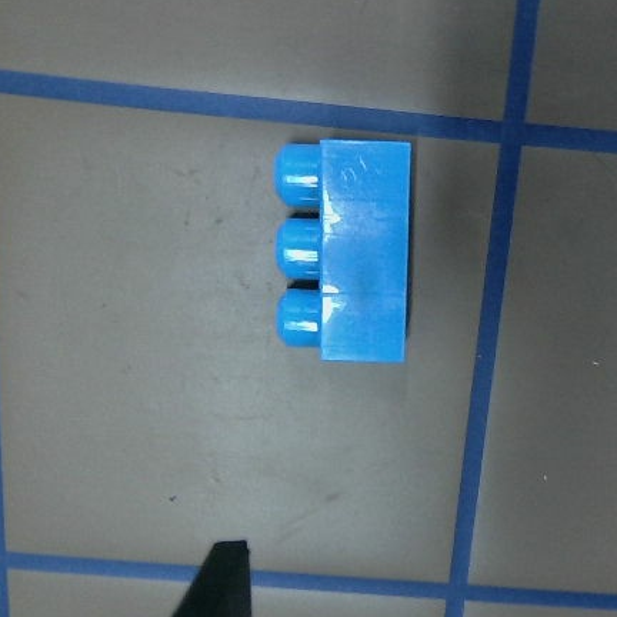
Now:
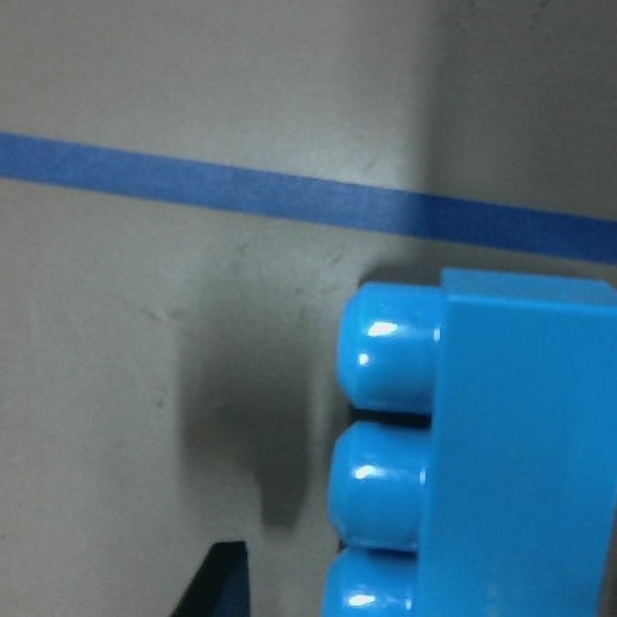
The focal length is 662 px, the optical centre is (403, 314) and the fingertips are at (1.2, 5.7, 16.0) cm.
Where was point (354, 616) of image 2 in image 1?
[290, 317]
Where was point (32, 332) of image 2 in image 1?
[118, 186]
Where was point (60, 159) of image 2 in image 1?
[130, 93]
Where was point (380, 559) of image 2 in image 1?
[301, 287]
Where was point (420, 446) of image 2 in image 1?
[316, 225]
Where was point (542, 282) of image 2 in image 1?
[374, 142]
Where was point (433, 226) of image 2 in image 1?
[321, 119]
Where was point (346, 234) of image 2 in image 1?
[276, 125]
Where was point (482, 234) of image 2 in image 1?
[346, 123]
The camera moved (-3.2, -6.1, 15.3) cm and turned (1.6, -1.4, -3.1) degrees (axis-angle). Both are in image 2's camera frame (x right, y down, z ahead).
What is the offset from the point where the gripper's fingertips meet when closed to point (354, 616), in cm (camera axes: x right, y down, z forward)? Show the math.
Match in image 1: (290, 317)
Lens distortion: small
Without the rotation = (290, 317) rotated by (-1.6, 1.4, 3.1) degrees = (306, 330)
Shift in y = 330 - 616 = -286 px
Pixels from centre = 330 - 314 = 16 px
Depth = (focal length × move down - pixels from centre × move ahead) / shift = (662 × (-6.1) - 16 × 15.3) / (-286) = (-4038.2 - 244.8) / (-286) = -4283 / (-286) = 15.0 cm
Right of the camera = (x - centre x) × depth / focal length = (354 - 403) × 15.0 / 662 = -1.1 cm
Down from the camera = (y - centre y) × depth / focal length = (616 - 314) × 15.0 / 662 = 6.8 cm
From the fingertips = (right, down, depth) - fingertips = (-1.1, 6.8, 15.0) - (1.2, 5.7, 16.0) = (-2.3, 1.1, -1.0) cm
Between the fingers? maybe
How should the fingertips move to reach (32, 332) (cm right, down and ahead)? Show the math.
Match in image 1: (118, 186)
Lens distortion: small
Without the rotation = (118, 186) rotated by (-1.6, 1.4, 3.1) degrees = (145, 192)
Shift in y = 192 - 332 = -140 px
Pixels from centre = 192 - 314 = -122 px
Depth = (focal length × move down - pixels from centre × move ahead) / shift = (662 × (-6.1) - (-122) × 15.3) / (-140) = (-4038.2 - (-1866.6)) / (-140) = -2171.6 / (-140) = 15.5 cm
Right of the camera = (x - centre x) × depth / focal length = (32 - 403) × 15.5 / 662 = -8.7 cm
Down from the camera = (y - centre y) × depth / focal length = (332 - 314) × 15.5 / 662 = 0.4 cm
From the fingertips = (right, down, depth) - fingertips = (-8.7, 0.4, 15.5) - (1.2, 5.7, 16.0) = (-9.9, -5.3, -0.5) cm
Between the fingers? no
